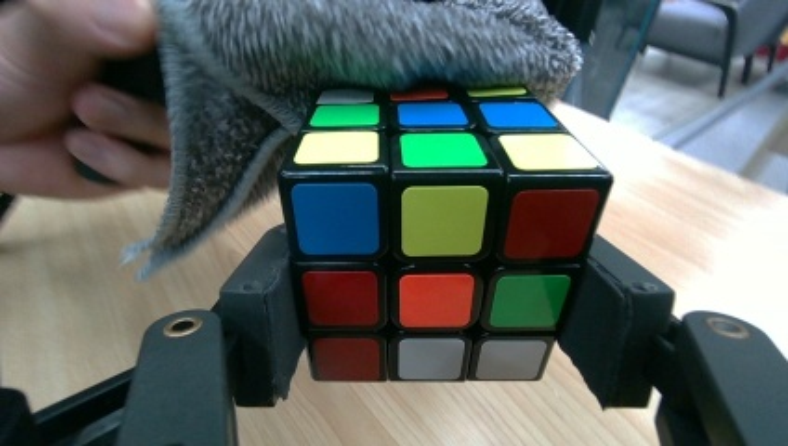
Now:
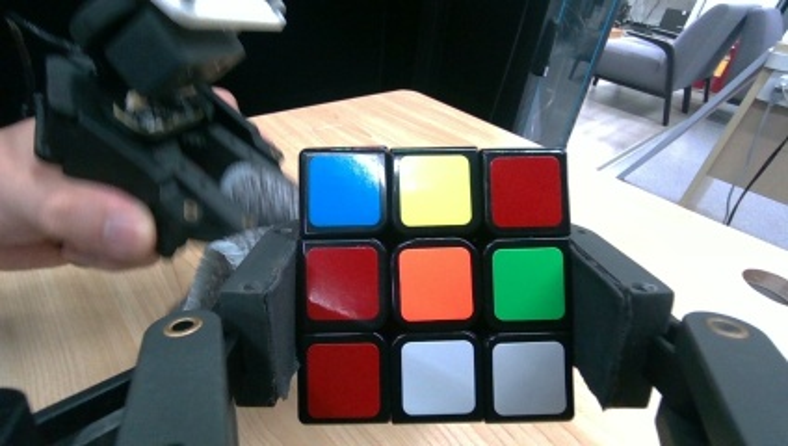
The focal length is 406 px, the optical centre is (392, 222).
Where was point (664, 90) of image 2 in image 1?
[722, 58]
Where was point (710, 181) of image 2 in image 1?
[769, 159]
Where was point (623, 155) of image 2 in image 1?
[674, 129]
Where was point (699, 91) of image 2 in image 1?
[762, 61]
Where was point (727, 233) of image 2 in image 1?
out of view
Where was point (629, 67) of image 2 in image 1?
[684, 34]
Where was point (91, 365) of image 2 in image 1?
[129, 321]
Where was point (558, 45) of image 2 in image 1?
[606, 8]
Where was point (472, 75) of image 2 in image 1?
hidden
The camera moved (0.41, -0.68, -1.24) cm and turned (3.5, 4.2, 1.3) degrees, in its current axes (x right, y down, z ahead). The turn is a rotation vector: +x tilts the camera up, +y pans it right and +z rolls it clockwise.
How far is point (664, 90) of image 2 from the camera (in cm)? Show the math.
In image 1: (722, 58)
Lens distortion: small
Corrected for the turn = (722, 58) rotated by (-3.5, -4.2, -1.3) degrees = (666, 87)
Shift in y = 87 - 90 = -3 px, too small to triangulate
Depth by eye: about 262.1 cm
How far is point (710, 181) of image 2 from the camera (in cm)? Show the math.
In image 1: (769, 159)
Lens distortion: small
Corrected for the turn = (769, 159) rotated by (-3.5, -4.2, -1.3) degrees = (713, 180)
Shift in x = 713 - 710 = 3 px, too small to triangulate
Depth by eye: about 141.3 cm
